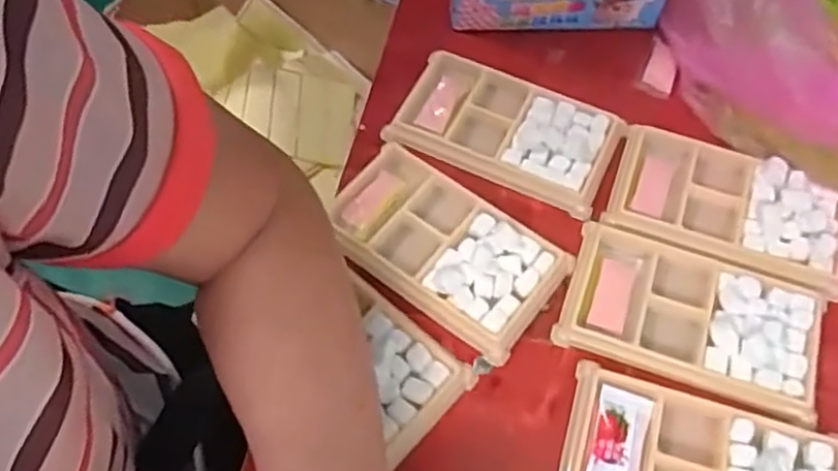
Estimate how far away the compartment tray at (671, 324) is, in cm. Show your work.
Opposite edges: (570, 281), (817, 363)
True size ≈ 14.2 cm
Apparent size = √((817 - 570)² + (363 - 281)²) = 260 px
Focal length ≈ 710 px
Distance from the camera = focal length × true size / apparent size = 710 × 14.2 / 260 = 38.8 cm
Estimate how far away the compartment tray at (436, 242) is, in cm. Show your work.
Opposite edges: (349, 182), (535, 318)
True size ≈ 13.2 cm
Apparent size = √((535 - 349)² + (318 - 182)²) = 230 px
Distance from the camera = focal length × true size / apparent size = 710 × 13.2 / 230 = 40.7 cm
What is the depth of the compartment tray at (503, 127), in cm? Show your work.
Opposite edges: (411, 89), (607, 170)
True size ≈ 13.5 cm
Apparent size = √((607 - 411)² + (170 - 89)²) = 212 px
Distance from the camera = focal length × true size / apparent size = 710 × 13.5 / 212 = 45.2 cm
